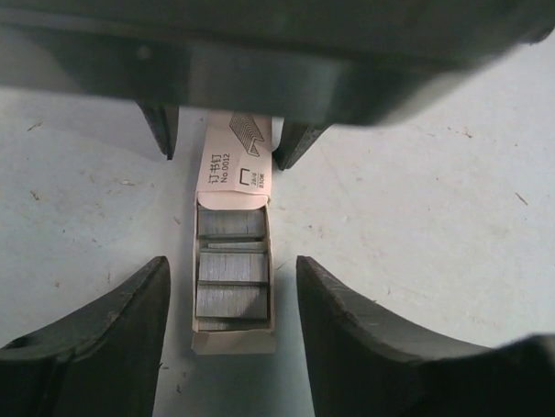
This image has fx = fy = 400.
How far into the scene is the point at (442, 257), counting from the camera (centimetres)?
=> About 17.2 centimetres from the camera.
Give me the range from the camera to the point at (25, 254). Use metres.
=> Roughly 0.147 metres.
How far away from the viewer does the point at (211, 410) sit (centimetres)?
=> Close to 13.4 centimetres.
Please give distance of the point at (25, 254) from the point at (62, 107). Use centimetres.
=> Best guess: 7.5 centimetres.
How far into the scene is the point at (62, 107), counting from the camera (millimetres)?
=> 181 millimetres or so.
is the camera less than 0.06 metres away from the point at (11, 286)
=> nope
